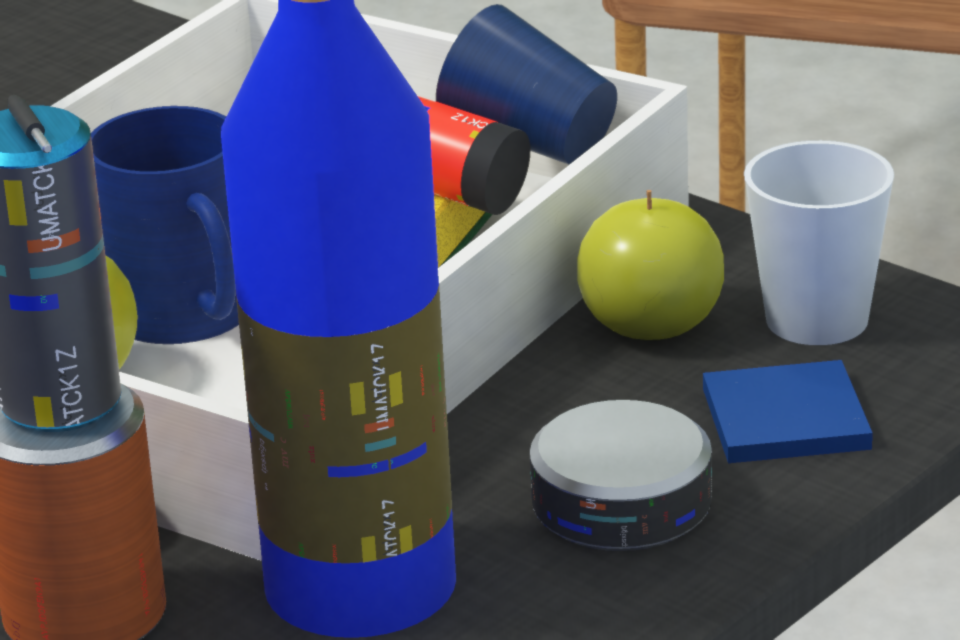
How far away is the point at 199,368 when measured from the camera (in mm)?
1559

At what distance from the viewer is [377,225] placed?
4.122 ft

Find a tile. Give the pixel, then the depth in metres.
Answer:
(786, 411), 1.485 metres

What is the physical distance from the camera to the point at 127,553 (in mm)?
1328

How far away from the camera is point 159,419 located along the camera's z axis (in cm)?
140.4

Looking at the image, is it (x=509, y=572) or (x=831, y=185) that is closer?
(x=509, y=572)

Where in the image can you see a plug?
(28,122)

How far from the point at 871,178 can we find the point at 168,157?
371mm

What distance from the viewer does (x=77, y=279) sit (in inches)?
50.05

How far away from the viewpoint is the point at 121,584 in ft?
4.370

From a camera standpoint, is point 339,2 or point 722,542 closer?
point 339,2

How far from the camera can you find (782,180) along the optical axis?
1.572m

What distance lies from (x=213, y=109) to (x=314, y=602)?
51.5 cm

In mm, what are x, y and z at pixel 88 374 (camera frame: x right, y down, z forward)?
(-167, 23, 1294)

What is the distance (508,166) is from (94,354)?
380 mm

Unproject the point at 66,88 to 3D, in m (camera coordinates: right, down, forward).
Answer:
(-0.255, -0.143, 1.869)

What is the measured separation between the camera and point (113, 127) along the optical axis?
1.591 meters

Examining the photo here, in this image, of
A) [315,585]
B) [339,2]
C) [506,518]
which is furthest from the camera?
[506,518]

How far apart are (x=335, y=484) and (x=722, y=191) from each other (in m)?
1.903
